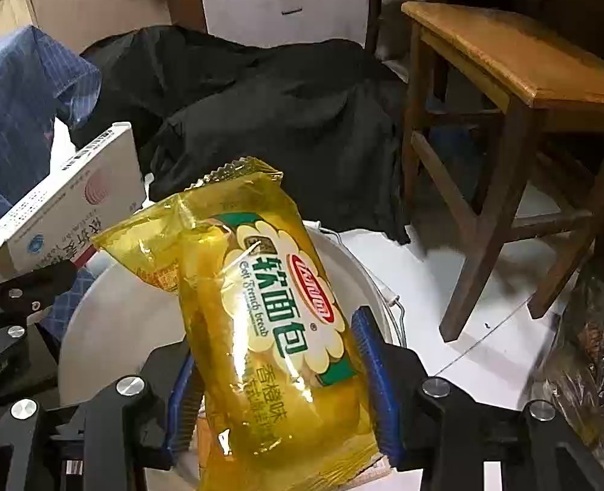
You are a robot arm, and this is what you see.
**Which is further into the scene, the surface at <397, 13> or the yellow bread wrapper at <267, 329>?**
the surface at <397, 13>

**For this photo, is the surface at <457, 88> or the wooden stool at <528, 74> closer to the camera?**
the wooden stool at <528, 74>

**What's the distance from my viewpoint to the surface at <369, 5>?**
1.247 meters

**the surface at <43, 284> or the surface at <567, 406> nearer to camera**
the surface at <43, 284>

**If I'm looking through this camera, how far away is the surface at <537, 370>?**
0.544 meters

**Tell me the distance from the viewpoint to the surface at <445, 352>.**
0.596 meters

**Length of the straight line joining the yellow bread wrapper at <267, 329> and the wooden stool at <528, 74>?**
0.352 meters

